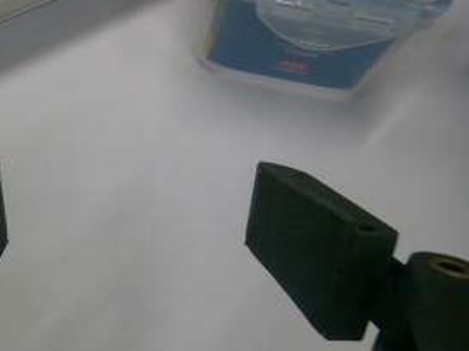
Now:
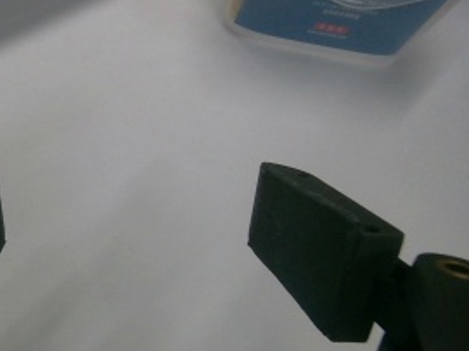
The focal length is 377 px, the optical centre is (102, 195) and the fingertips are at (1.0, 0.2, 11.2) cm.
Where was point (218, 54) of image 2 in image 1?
[193, 87]
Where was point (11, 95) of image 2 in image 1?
[0, 125]
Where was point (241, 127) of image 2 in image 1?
[215, 151]
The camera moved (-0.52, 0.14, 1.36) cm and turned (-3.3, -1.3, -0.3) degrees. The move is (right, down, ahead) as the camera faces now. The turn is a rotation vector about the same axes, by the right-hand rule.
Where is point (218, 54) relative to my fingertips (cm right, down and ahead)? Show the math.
Match in image 1: (193, 87)
Lens distortion: small, but there's too little parallax to triangulate reliably
Depth by eye ≈ 22.9 cm
Right of the camera = (x - centre x) · depth / focal length = (218 - 102) · 22.9 / 377 = 7.0 cm
Down from the camera = (y - centre y) · depth / focal length = (54 - 195) · 22.9 / 377 = -8.6 cm
Offset = (right, down, depth) - fingertips = (7.0, -8.6, 22.9) - (1.0, 0.2, 11.2) = (6.0, -8.8, 11.7) cm
Would the fingertips close on that exact spot? no
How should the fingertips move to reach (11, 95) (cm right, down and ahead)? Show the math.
Match in image 1: (0, 125)
Lens distortion: small
Without the rotation = (0, 125) rotated by (3.3, 1.3, 0.3) degrees = (8, 102)
Shift in y = 102 - 95 = 7 px, too small to triangulate
Depth by eye ≈ 19.9 cm
Right of the camera = (x - centre x) · depth / focal length = (11 - 102) · 19.9 / 377 = -4.8 cm
Down from the camera = (y - centre y) · depth / focal length = (95 - 195) · 19.9 / 377 = -5.3 cm
Offset = (right, down, depth) - fingertips = (-4.8, -5.3, 19.9) - (1.0, 0.2, 11.2) = (-5.8, -5.5, 8.7) cm
Would the fingertips close on that exact spot? no
